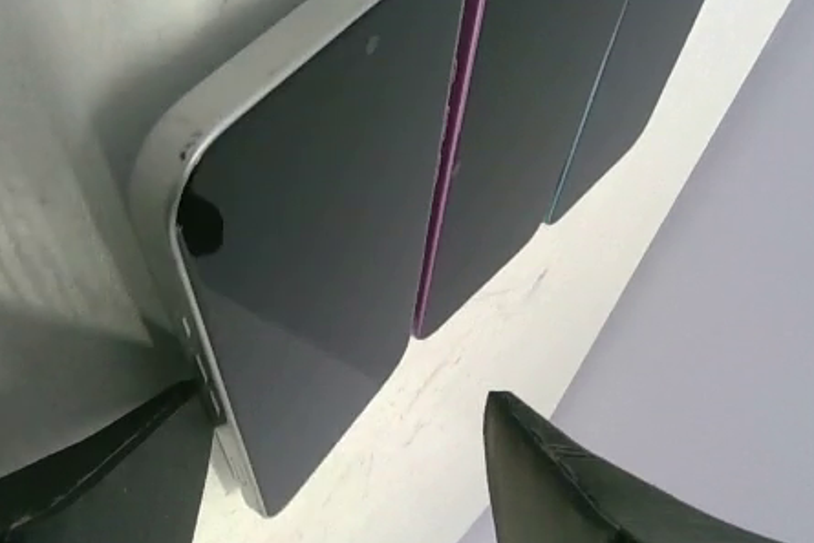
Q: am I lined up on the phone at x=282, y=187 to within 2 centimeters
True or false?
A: false
